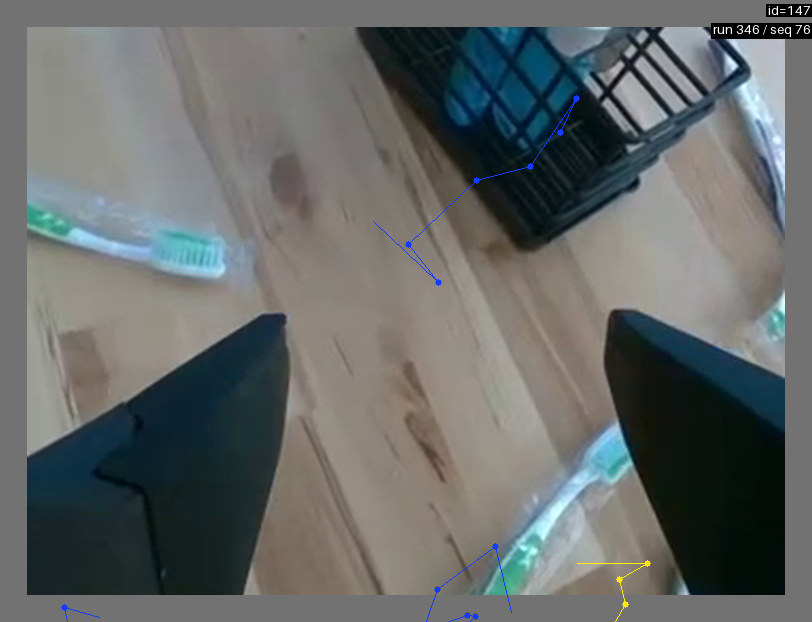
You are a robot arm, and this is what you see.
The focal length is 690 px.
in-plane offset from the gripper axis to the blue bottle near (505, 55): 1.3 inches to the right, 0.7 inches up
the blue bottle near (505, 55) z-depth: 11.0 inches
